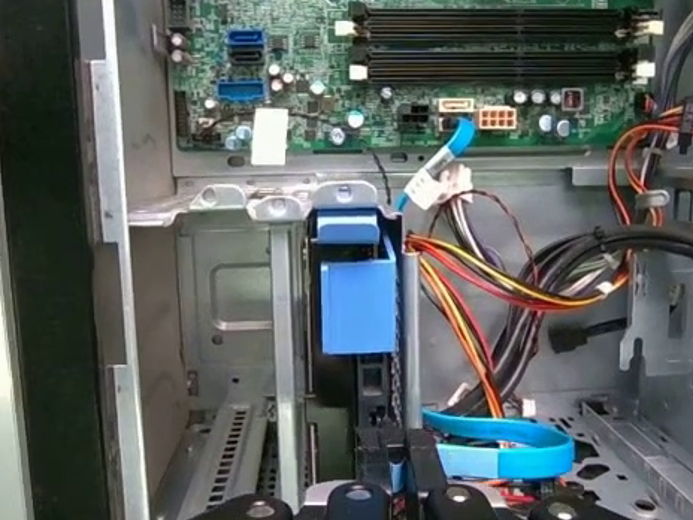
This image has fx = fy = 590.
* **viewer distance to the spot at pixel x=608, y=405:** 34.7 cm
* **depth at the spot at pixel x=64, y=269:** 14.6 cm
* **more distant of the spot at pixel x=133, y=196 / the spot at pixel x=439, y=136:** The spot at pixel x=439, y=136
* **the spot at pixel x=580, y=344 depth value:** 33.8 cm
* **the spot at pixel x=27, y=396 depth value:** 15.1 cm
* **the spot at pixel x=414, y=344 depth (from camera):** 18.2 cm
* **the spot at pixel x=414, y=344 distance from the spot at pixel x=580, y=344:** 19.4 cm
* **estimated 3D distance, the spot at pixel x=64, y=269 to the spot at pixel x=439, y=136:** 20.5 cm
